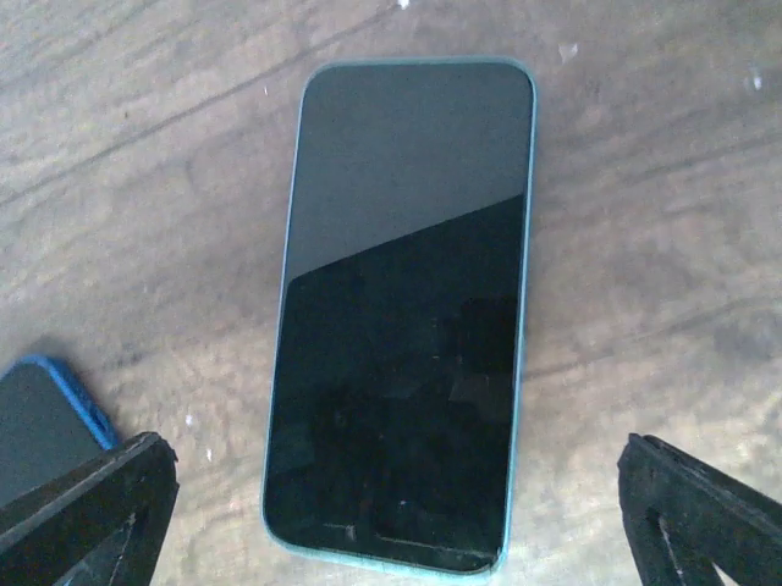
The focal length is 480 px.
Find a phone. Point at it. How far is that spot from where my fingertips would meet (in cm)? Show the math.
Where the fingertips would meet: pixel (396, 464), depth ≈ 9.5 cm
Phone: pixel (395, 415), depth ≈ 13.6 cm
Forward = object depth - fingertip depth = 13.6 - 9.5 = 4.1 cm
Right of the fingertips ≈ 0.0 cm
Down from the fingertips ≈ 0.1 cm
Straight-line distance = √(forward² + right² + down²) = √(4.1² + 0.0² + 0.1²) = 4.1 cm
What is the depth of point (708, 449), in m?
0.13
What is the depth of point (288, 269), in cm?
14.7
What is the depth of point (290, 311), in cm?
14.6
